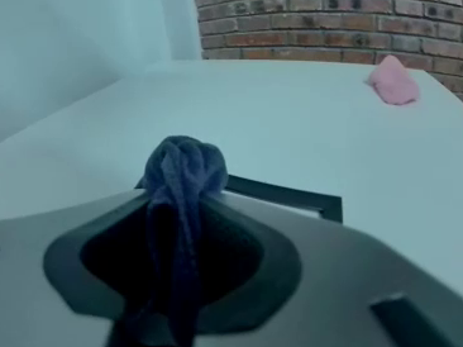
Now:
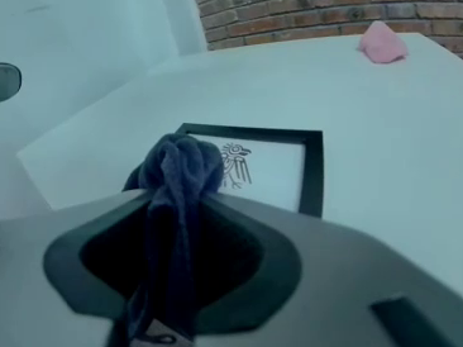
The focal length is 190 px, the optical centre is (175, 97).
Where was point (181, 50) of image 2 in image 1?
[174, 53]
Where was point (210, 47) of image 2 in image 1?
[205, 55]
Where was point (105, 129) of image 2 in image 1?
[79, 145]
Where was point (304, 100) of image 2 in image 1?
[314, 144]
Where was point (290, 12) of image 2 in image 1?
[293, 28]
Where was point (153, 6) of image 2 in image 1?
[150, 4]
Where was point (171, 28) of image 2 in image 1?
[166, 30]
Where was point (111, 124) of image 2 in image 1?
[87, 139]
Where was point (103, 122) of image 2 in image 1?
[77, 133]
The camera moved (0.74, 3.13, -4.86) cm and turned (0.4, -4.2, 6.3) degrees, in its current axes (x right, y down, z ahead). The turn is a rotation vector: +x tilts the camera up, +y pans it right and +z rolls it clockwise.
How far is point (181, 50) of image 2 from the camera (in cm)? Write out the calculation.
Match in image 1: (174, 53)
Lens distortion: small
Without the rotation = (174, 53) rotated by (-0.4, 4.2, -6.3) degrees = (183, 54)
Disparity in y = 54 - 50 = 4 px, too small to triangulate
Depth ≈ 74.0 cm
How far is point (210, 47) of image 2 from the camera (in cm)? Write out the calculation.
Match in image 1: (205, 55)
Lens distortion: small
Without the rotation = (205, 55) rotated by (-0.4, 4.2, -6.3) degrees = (215, 52)
Disparity in x = 215 - 210 = 5 px, too small to triangulate
Depth ≈ 86.6 cm
